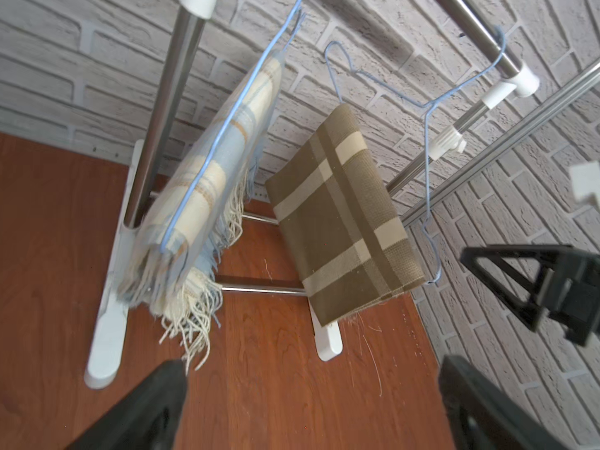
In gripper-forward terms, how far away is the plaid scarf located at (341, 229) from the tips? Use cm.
Around 32.5 cm forward.
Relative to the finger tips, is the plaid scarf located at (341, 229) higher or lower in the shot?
In the shot, the plaid scarf located at (341, 229) appears higher than the finger tips.
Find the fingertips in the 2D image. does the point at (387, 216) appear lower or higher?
The point at (387, 216) is higher in the 2D image.
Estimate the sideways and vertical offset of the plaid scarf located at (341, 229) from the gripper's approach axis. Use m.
Go 0.043 m right and 0.143 m down.
